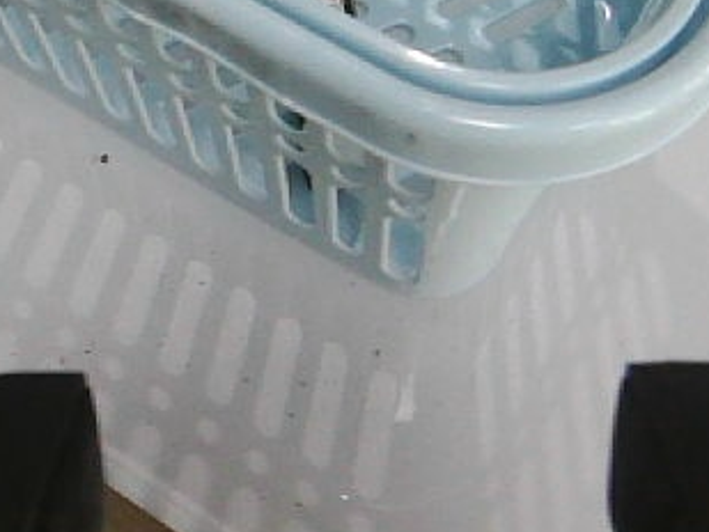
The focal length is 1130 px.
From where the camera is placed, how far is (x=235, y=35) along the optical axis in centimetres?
23.5

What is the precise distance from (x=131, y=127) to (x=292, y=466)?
0.133 metres

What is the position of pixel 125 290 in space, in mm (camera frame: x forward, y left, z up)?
(407, 82, -8)

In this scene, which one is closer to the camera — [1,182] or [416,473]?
[416,473]

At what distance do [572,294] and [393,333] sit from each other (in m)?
0.067

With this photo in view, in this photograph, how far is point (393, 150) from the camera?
0.235 metres

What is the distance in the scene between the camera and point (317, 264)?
41.4 centimetres

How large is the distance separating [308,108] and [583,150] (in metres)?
0.059

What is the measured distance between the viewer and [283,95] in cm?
24.2

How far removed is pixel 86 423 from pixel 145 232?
1.016 ft

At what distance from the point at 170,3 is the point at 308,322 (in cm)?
18.5

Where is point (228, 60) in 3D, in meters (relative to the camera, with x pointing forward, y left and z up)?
(0.245, 0.028, 0.045)

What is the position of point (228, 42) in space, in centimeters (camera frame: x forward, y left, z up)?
(23.9, 2.7, 4.8)

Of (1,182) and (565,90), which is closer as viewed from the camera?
(565,90)

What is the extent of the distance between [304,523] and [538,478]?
79 millimetres

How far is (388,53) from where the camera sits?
228 mm

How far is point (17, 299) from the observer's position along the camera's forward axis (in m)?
0.404

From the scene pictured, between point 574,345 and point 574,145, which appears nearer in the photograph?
point 574,145

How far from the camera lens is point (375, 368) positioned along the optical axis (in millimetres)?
400

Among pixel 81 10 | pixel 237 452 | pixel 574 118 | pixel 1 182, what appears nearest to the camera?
pixel 574 118

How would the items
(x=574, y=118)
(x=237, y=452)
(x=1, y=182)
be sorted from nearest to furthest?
1. (x=574, y=118)
2. (x=237, y=452)
3. (x=1, y=182)

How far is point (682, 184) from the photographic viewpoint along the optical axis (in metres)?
0.434

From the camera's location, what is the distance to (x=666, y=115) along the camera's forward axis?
0.763 feet
